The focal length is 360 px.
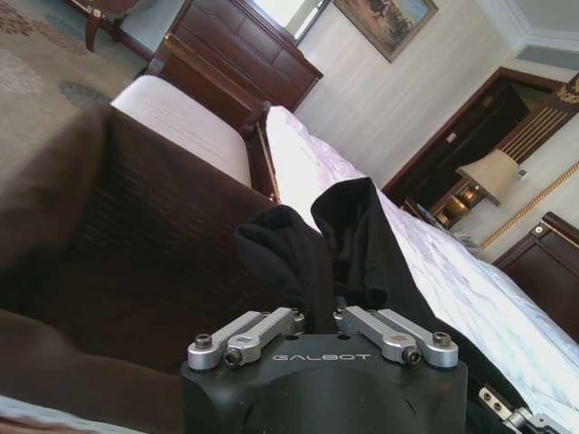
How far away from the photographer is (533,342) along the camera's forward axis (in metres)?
1.298

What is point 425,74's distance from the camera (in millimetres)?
3560

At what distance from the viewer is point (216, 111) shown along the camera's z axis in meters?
1.578

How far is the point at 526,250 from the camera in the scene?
98.20 inches

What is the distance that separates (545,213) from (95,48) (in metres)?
3.327

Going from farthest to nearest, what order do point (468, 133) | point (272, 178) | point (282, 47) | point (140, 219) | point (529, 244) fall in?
point (468, 133) → point (282, 47) → point (529, 244) → point (272, 178) → point (140, 219)

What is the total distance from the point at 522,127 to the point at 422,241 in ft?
7.209

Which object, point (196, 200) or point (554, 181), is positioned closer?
point (196, 200)

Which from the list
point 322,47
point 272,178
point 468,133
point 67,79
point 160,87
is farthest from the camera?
point 468,133

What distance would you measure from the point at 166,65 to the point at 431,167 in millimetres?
3252

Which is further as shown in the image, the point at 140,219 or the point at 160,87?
the point at 160,87

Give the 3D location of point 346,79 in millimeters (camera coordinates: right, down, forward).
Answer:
(530, -1389, 3465)

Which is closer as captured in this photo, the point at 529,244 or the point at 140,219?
the point at 140,219

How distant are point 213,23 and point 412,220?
2.018m

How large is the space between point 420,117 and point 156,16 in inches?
105.70

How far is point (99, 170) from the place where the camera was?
39.4 centimetres

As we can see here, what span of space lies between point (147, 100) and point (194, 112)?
9.13 inches

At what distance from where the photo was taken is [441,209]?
9.756 ft

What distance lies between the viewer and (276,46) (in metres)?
2.762

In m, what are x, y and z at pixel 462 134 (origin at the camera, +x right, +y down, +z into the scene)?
(1.825, -0.933, 3.791)

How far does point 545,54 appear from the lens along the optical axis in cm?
323.3

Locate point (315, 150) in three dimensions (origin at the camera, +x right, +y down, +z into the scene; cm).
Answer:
(8.6, -25.7, 129.2)

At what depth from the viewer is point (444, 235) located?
1.946 metres
